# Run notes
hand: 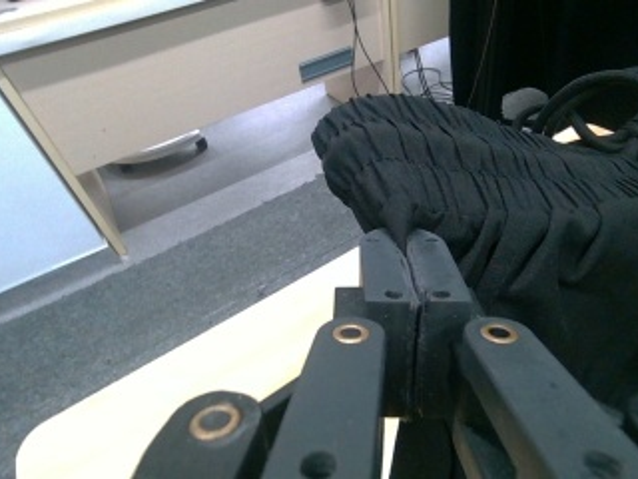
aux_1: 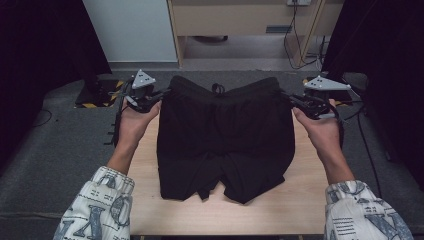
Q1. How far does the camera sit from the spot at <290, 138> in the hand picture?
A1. roughly 186 centimeters

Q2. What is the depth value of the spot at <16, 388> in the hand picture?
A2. roughly 119 centimeters

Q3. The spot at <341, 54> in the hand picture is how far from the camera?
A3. roughly 150 centimeters

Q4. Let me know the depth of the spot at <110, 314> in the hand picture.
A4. roughly 132 centimeters

